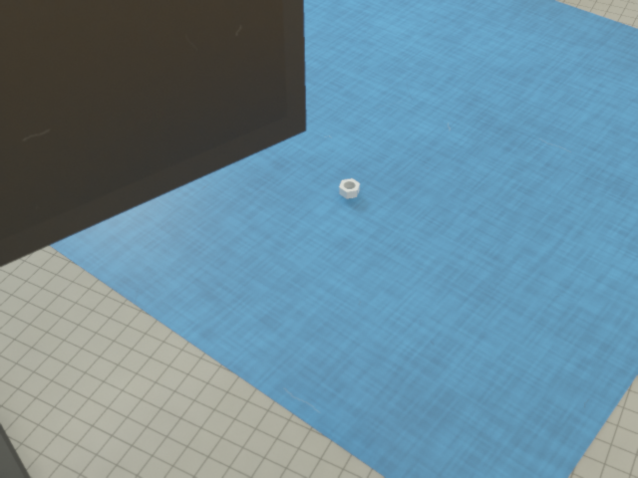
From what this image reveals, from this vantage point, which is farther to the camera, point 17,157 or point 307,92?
point 307,92

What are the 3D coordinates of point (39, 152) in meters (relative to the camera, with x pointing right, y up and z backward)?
(-0.086, 0.026, -0.264)

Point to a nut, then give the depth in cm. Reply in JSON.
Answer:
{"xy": [351, 191], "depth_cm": 45.1}

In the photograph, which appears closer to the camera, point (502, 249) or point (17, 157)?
point (17, 157)

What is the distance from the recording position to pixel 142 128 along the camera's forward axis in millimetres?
283

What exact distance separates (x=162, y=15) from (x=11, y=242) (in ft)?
0.287

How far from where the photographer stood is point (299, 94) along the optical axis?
31.9 cm

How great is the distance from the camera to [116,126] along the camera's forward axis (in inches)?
10.87

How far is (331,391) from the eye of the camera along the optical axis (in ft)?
1.200

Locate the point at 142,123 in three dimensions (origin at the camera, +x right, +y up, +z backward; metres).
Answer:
(-0.058, 0.038, -0.282)

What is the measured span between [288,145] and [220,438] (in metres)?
0.193

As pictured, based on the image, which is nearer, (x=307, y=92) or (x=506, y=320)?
(x=506, y=320)

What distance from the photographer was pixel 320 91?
52.6 cm

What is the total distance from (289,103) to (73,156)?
0.084 metres

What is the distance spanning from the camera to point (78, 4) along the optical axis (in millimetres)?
244

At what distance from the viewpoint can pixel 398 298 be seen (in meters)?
0.404

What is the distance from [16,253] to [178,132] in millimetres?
66

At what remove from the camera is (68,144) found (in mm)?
269
